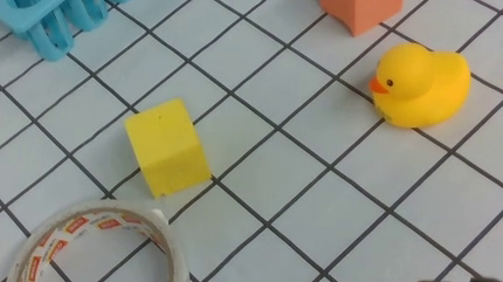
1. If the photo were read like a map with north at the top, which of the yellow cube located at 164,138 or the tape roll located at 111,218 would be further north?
the yellow cube
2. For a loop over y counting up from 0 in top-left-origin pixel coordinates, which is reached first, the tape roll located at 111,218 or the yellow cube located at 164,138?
the yellow cube
